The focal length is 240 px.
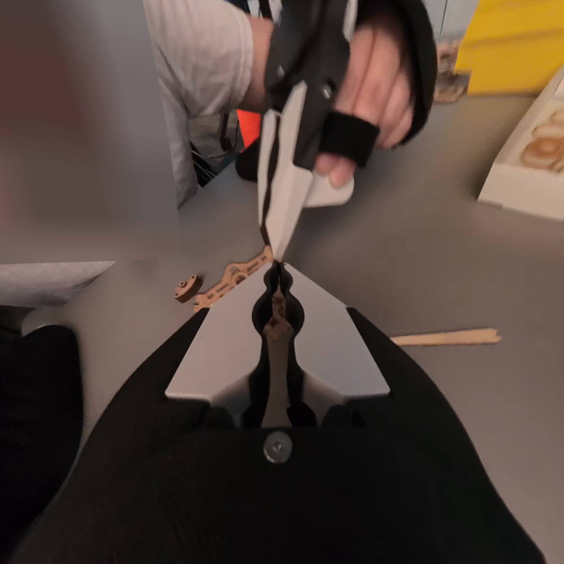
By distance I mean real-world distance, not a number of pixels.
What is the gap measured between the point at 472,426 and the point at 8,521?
12.09 inches

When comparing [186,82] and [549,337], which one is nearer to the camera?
[549,337]

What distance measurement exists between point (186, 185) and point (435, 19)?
9.058 feet

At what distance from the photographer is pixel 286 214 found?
0.501 feet

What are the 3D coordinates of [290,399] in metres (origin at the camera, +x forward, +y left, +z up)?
(0.166, -0.006, -0.082)

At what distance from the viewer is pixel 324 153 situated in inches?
5.88

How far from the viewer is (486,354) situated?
14.9 centimetres

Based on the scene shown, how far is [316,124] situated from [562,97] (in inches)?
12.85

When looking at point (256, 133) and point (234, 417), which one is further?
point (256, 133)

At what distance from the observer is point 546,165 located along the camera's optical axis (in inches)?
8.28

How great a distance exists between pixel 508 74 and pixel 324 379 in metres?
0.410

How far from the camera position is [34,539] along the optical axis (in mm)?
42

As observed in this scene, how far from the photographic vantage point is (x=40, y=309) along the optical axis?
1.634 feet

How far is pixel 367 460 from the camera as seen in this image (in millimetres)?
48

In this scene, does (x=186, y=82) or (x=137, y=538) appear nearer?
(x=137, y=538)

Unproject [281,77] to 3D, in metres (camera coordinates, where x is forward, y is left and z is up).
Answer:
(0.142, 0.000, 0.123)

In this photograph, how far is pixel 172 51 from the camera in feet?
0.888
